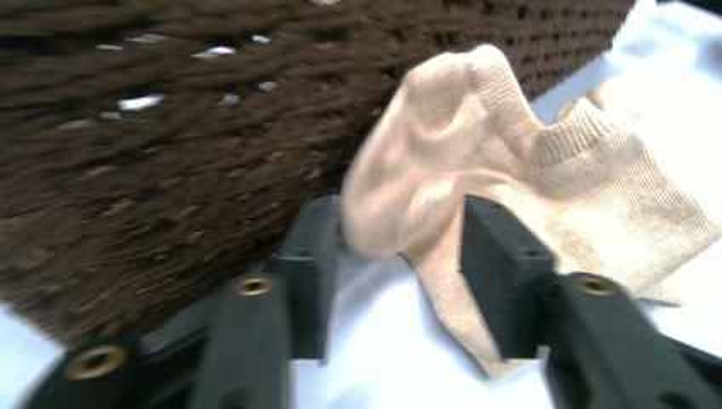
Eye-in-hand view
### Between the sock at (x=477, y=171) and the surface at (x=569, y=75), what's the distance?
A) 363 mm
B) 75 mm
C) 34 mm
D) 165 mm
D

### What is the Euclidean distance between the surface at (x=561, y=207) and the surface at (x=411, y=46)?
A) 93 mm
B) 170 mm
A

### Depth of the sock at (x=477, y=171) from the viewer?
A) 216 mm
B) 151 mm
B

### camera-to-surface at (x=561, y=207) minus camera-to-surface at (x=411, y=46)?
A) 379 mm
B) 79 mm
C) 36 mm
D) 173 mm
C

